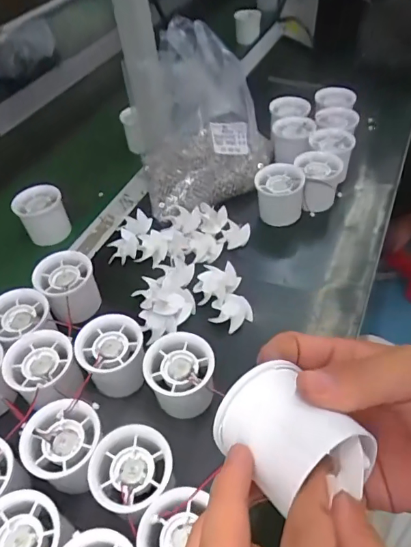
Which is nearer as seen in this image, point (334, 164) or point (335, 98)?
point (334, 164)

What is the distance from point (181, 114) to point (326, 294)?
287 mm

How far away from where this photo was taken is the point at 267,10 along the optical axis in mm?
1056

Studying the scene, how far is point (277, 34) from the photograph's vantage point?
2.967 ft

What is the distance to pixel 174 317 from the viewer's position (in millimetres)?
423

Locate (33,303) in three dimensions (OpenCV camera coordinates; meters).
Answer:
(-0.162, 0.029, 0.408)

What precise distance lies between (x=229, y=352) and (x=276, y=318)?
6.0 cm

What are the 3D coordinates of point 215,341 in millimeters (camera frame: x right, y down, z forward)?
(10, 66, 424)

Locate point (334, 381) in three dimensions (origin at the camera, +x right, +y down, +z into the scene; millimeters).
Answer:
(57, 48, 192)

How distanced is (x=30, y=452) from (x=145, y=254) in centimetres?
23.8

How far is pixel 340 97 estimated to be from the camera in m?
0.63

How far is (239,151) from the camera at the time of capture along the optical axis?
551 mm

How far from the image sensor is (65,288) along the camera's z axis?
417 millimetres

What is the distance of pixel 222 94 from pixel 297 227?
0.18 m

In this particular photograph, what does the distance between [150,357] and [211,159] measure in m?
0.28

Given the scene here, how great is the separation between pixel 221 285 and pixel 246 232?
9.0cm

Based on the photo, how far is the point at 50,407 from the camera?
330 millimetres

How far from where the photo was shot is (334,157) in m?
0.53

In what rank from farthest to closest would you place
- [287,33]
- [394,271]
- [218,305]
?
[394,271]
[287,33]
[218,305]

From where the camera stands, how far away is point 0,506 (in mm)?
284

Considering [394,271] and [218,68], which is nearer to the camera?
[218,68]

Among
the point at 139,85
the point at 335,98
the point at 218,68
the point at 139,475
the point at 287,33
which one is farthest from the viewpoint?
the point at 287,33

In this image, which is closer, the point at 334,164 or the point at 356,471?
the point at 356,471
